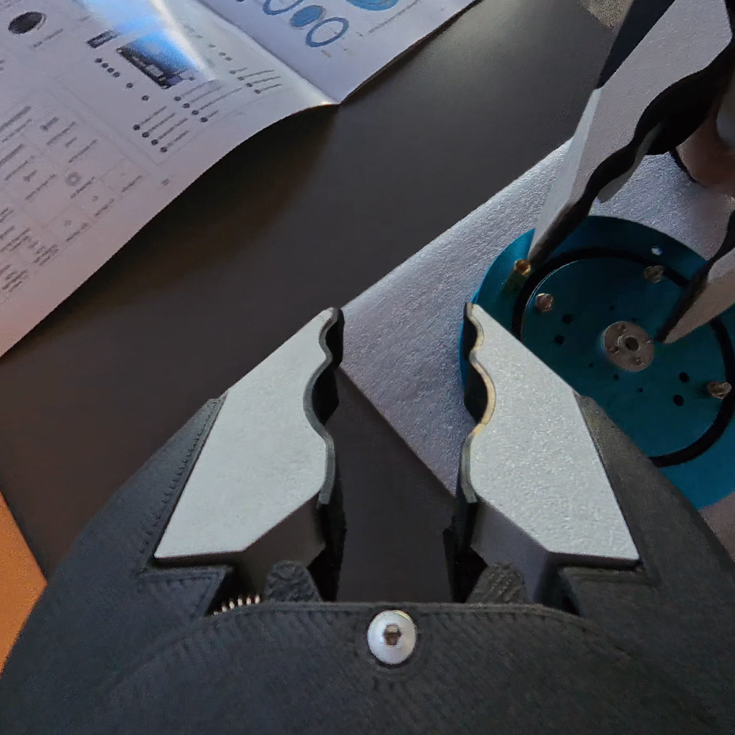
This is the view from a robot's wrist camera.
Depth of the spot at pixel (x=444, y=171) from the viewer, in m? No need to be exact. 0.21 m
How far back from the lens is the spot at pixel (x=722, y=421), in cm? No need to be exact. 14 cm
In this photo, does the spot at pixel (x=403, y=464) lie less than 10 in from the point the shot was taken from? yes
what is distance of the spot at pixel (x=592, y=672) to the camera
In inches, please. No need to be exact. 2 in
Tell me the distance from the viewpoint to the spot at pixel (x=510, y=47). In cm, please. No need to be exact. 24 cm
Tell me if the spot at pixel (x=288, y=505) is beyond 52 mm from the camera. yes
